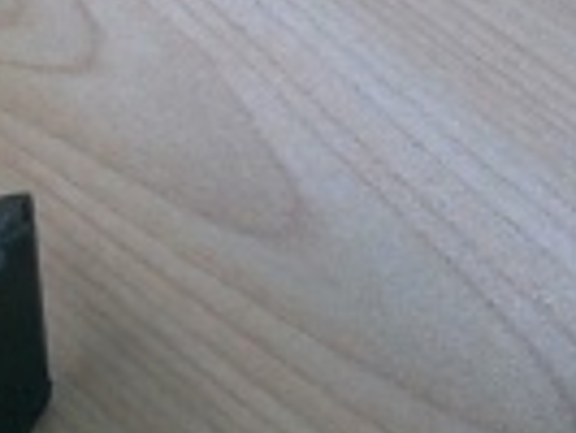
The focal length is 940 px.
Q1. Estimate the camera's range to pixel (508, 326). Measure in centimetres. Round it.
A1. Approximately 11cm.

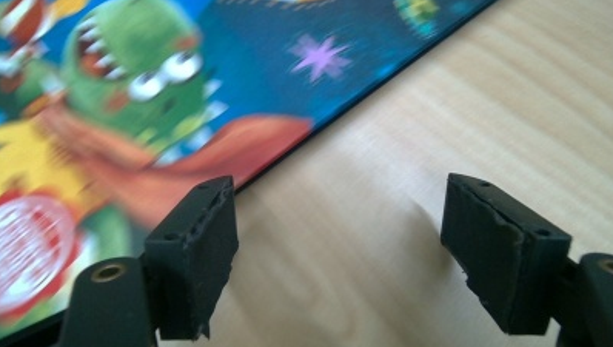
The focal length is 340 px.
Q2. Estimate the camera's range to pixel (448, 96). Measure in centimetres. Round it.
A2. Approximately 13cm.

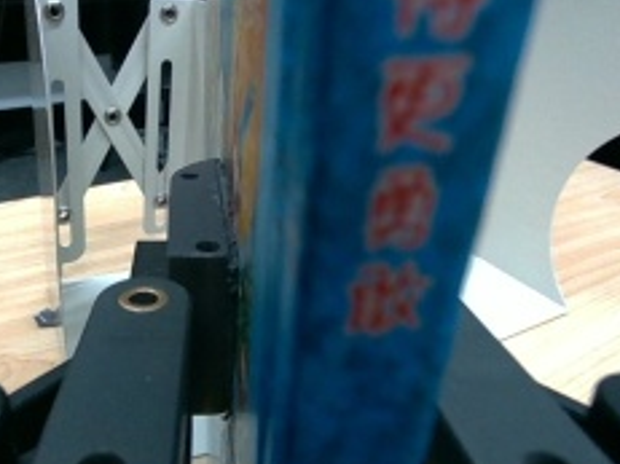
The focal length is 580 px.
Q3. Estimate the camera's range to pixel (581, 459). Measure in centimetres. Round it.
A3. Approximately 6cm.

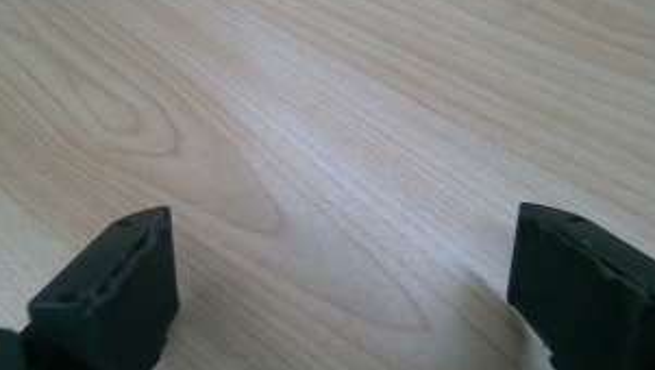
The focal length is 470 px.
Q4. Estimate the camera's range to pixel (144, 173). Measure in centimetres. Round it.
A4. Approximately 12cm.

